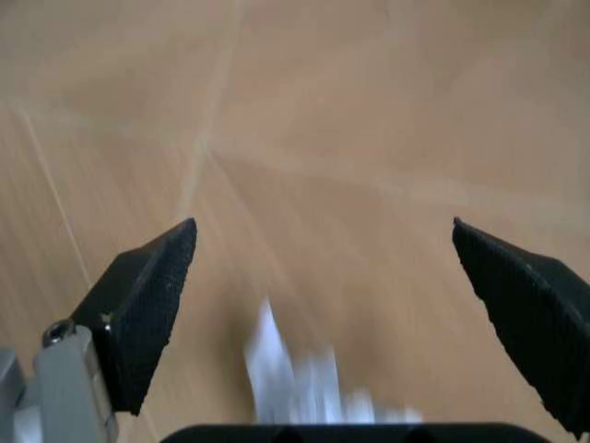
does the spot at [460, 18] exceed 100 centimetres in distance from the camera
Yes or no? no
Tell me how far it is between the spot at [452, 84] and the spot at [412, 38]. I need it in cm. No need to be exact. ~8 centimetres
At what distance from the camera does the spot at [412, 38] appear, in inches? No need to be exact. The spot at [412, 38] sits about 18 inches away.
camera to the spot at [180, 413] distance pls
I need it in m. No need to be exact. It's 0.22 metres away.
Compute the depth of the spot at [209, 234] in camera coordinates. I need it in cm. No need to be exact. I'd say 28 centimetres.
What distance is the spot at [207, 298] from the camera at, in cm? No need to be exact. Looks like 26 centimetres.
